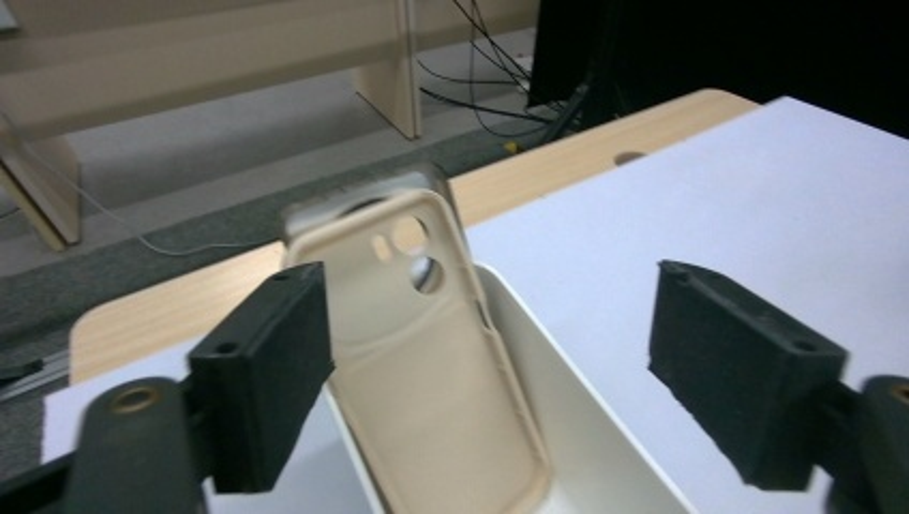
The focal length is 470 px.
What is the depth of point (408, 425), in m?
0.211
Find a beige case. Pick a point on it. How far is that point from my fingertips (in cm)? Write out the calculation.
Where the fingertips would meet: at (493, 288), depth ≈ 11.4 cm
Beige case: at (425, 386), depth ≈ 21.6 cm
Ahead = object depth - fingertip depth = 21.6 - 11.4 = 10.2 cm
Right of the fingertips ≈ -2.3 cm
Down from the fingertips ≈ 5.3 cm
Total distance = sqrt(ahead^2 + right^2 + down^2) = sqrt(10.2^2 + (-2.3)^2 + 5.3^2) = 11.7 cm
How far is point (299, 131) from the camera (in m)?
1.941
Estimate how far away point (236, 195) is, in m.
1.617
